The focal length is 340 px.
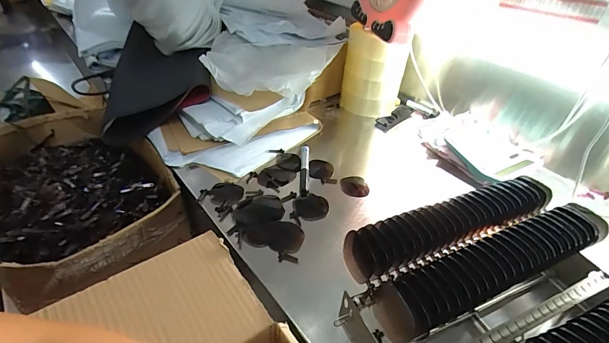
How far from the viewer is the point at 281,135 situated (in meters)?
0.697

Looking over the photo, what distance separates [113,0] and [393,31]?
0.726m

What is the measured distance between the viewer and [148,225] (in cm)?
57.4

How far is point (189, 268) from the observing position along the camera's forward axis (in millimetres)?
407

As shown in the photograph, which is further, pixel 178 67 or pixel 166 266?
pixel 178 67

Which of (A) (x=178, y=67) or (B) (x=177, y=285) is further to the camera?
(A) (x=178, y=67)

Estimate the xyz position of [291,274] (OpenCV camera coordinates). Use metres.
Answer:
(-0.022, 0.172, 0.577)

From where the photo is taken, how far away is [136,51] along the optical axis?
3.070 ft

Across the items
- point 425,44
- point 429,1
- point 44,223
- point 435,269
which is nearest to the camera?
point 435,269

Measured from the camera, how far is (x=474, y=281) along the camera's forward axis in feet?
1.141

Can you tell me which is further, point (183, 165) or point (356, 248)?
point (183, 165)

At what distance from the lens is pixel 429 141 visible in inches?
29.00

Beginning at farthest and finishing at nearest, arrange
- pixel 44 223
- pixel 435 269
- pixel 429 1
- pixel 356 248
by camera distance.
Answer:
pixel 429 1 → pixel 44 223 → pixel 356 248 → pixel 435 269

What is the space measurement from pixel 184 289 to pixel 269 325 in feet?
0.348

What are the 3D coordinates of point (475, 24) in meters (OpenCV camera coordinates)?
(0.389, -0.333, 0.782)

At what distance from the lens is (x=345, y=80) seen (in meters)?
0.823

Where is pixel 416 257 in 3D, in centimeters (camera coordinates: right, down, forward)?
(12.5, 9.6, 38.1)

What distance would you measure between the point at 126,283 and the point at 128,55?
0.774 metres

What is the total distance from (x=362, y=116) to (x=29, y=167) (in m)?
0.702

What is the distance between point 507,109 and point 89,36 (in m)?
1.141

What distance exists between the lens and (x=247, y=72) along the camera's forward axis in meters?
0.702

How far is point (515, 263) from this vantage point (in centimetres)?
35.7

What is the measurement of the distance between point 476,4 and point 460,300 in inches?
26.30
